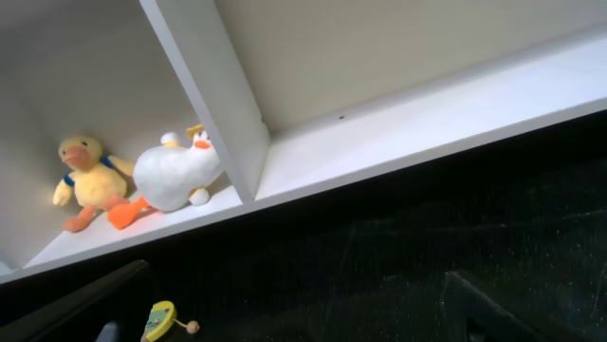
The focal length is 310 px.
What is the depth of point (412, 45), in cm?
43.5
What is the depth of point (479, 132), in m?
0.28
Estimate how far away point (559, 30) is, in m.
0.43
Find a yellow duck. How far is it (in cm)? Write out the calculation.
Position in the image: (93, 180)
Opposite edges: (88, 224), (98, 142)
Size in the image = √((98 − 88)² + (224 − 142)²) = 83 px
Actual size ≈ 11.5 cm
Distance = focal length × actual size ÷ size in the image = 310 × 11.5 ÷ 83 = 43.0 cm
